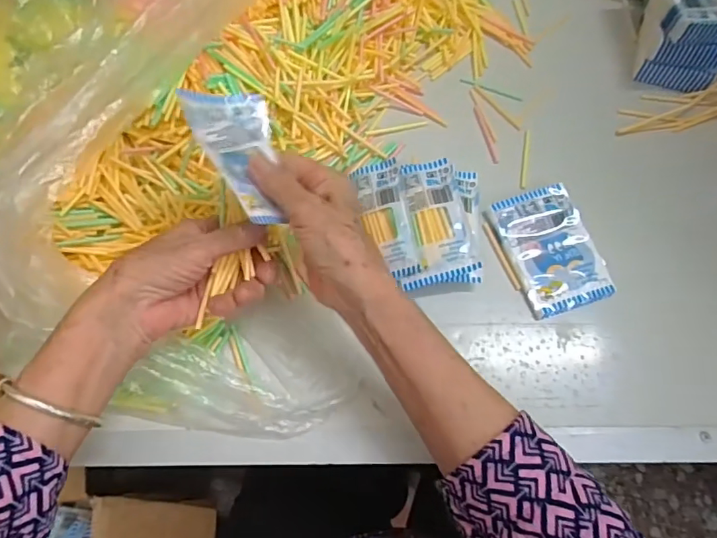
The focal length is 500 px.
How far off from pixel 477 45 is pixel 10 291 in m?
0.47

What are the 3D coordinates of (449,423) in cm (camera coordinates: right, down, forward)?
(5.3, 9.1, 30.4)

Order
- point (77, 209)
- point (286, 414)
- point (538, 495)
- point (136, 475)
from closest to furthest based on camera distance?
point (538, 495) → point (286, 414) → point (77, 209) → point (136, 475)

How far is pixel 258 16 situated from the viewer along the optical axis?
1.533 ft

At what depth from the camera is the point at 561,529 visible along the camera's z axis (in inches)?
11.11

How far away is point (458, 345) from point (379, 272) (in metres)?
0.15

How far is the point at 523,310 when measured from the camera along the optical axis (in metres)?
0.42

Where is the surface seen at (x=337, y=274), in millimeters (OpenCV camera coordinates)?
(-13, 3, 310)

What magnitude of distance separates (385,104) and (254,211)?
23.3 centimetres

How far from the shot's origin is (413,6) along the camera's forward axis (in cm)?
50.6

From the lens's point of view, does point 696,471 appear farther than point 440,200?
Yes

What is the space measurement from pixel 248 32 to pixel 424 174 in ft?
0.70

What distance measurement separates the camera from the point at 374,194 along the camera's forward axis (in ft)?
1.42

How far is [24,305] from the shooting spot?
31.7cm

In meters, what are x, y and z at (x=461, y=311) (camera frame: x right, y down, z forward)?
(0.087, 0.036, 0.431)

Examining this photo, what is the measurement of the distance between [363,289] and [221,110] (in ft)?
0.52

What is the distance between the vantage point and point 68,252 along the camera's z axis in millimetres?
407

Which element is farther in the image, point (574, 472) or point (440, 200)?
point (440, 200)

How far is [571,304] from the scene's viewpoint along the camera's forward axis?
0.42 metres

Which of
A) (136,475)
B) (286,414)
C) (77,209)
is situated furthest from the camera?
(136,475)

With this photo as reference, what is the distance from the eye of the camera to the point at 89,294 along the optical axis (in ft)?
1.01

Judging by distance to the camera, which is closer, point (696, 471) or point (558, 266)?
point (558, 266)

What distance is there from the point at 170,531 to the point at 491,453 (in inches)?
14.24
